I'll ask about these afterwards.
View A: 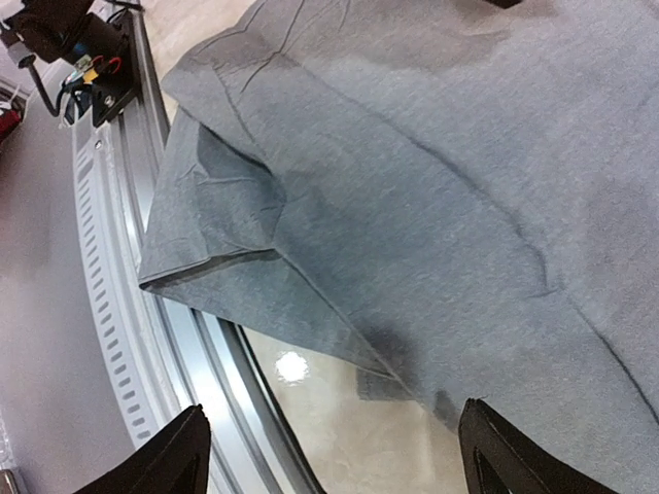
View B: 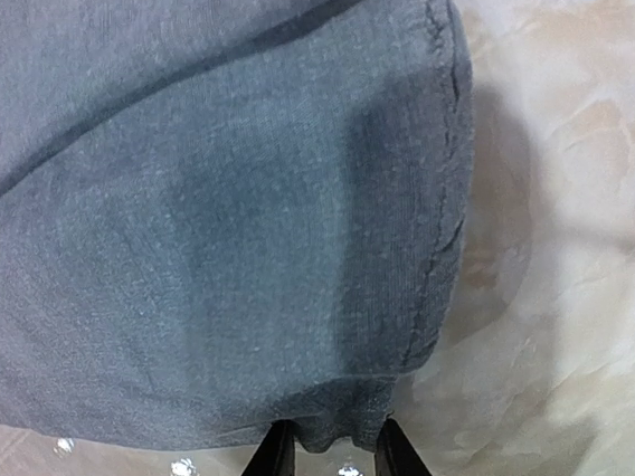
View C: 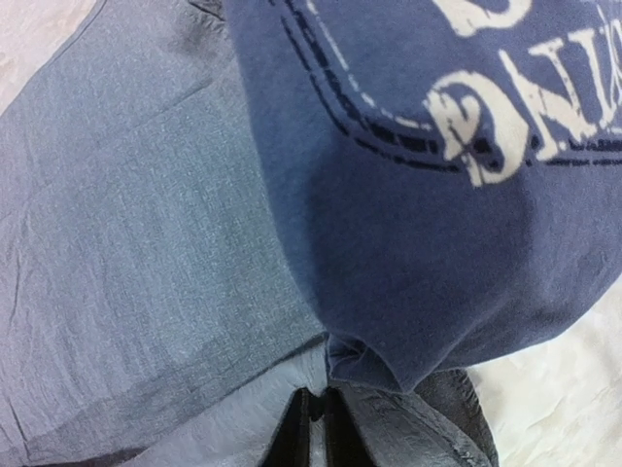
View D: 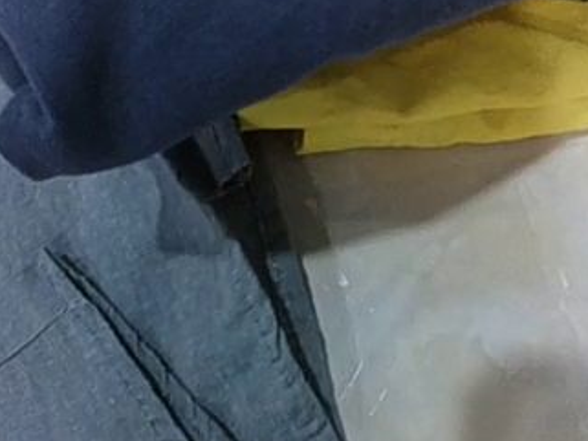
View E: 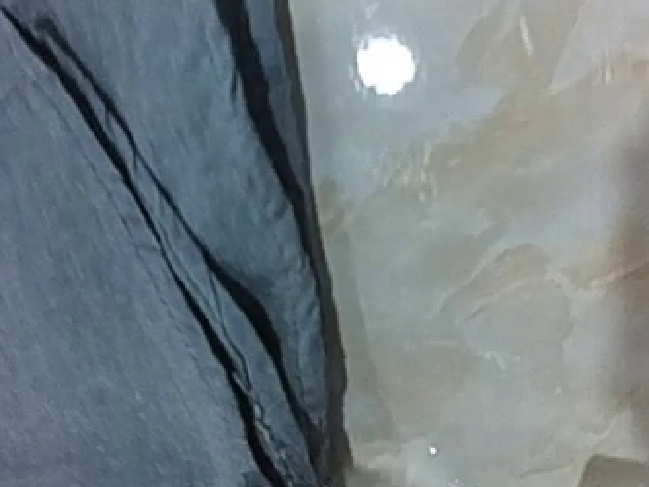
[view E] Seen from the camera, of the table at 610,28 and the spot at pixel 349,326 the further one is the spot at pixel 349,326.
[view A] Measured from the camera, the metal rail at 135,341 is 23 cm away.
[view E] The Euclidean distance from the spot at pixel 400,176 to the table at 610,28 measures 4 cm.
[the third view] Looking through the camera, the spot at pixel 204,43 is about 15 cm away.
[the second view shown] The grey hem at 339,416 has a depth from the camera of 9 cm.
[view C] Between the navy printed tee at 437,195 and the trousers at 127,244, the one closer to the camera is the navy printed tee.
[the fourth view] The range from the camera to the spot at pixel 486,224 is 15 cm.
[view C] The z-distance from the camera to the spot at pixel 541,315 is 6 cm.
